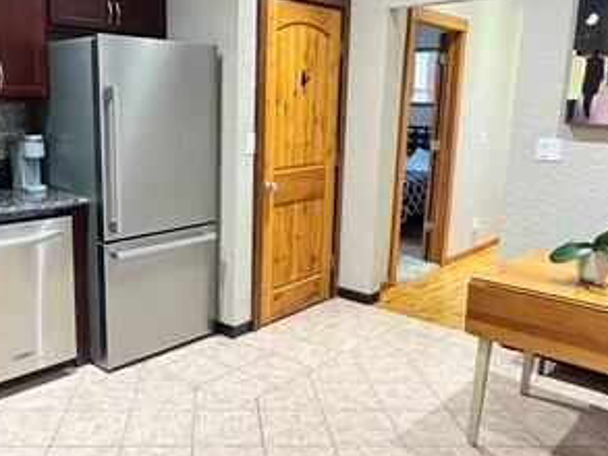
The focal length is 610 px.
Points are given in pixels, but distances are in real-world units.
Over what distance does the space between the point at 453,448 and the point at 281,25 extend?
2.38 m

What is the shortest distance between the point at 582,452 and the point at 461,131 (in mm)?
3083

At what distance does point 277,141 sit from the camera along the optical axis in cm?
362

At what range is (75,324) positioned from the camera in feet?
9.63

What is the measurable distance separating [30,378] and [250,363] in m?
1.14

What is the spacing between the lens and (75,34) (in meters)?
3.14

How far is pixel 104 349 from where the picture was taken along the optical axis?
9.88 ft

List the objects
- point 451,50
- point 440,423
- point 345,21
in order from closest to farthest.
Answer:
1. point 440,423
2. point 345,21
3. point 451,50

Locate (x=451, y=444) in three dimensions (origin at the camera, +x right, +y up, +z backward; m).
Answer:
(0.58, -0.89, -2.62)

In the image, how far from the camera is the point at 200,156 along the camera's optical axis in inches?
129

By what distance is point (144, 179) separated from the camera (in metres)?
2.98

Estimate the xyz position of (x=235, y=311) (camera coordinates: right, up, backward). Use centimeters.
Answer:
(-43, -50, -357)

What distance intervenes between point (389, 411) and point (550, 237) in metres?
1.40

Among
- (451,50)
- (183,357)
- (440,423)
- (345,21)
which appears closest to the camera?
(440,423)

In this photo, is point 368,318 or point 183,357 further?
point 368,318

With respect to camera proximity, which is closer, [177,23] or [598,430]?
[598,430]

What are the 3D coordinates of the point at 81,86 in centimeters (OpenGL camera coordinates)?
(-107, 68, -277)

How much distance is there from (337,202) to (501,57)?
2.46 metres

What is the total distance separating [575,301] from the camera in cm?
224

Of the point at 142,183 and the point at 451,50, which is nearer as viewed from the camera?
the point at 142,183

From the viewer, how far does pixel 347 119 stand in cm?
418

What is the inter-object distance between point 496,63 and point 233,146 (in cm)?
323

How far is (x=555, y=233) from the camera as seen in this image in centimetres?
352
